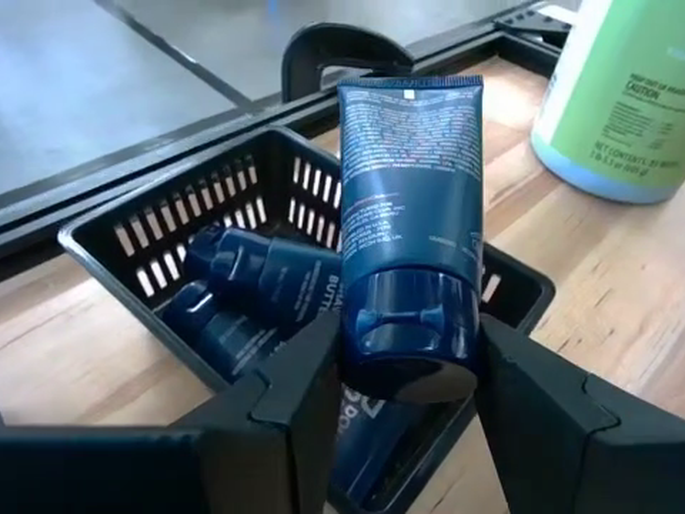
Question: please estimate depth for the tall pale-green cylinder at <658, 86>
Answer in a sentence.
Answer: The depth is 238 millimeters.

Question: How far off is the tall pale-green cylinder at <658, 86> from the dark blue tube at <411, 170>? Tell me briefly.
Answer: Just about 218 millimeters.

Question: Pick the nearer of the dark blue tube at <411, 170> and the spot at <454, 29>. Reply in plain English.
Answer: The dark blue tube at <411, 170>, by the look of it.

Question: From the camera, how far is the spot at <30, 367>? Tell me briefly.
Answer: Depth: 196 millimeters.

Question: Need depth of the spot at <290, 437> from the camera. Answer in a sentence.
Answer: The camera is 61 millimeters from the spot at <290, 437>.

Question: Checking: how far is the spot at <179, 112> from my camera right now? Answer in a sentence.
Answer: Its depth is about 1937 millimeters.

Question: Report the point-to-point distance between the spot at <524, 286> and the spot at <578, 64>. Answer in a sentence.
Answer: My estimate is 172 millimeters.

